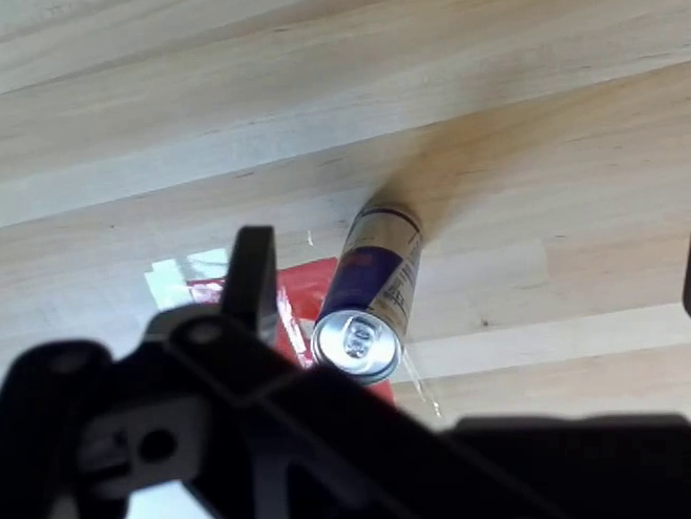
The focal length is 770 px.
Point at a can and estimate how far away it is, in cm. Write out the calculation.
Position in the image: (372, 290)
Edge pixels: (334, 274), (410, 303)
Size in the image = sqrt((410 - 334)^2 + (303 - 274)^2) = 81 px
Physical size: about 4.9 cm
Depth = focal length * physical size / size in the image = 770 * 4.9 / 81 = 46.6 cm
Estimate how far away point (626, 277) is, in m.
0.53
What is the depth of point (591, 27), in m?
0.47
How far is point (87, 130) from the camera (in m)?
0.56
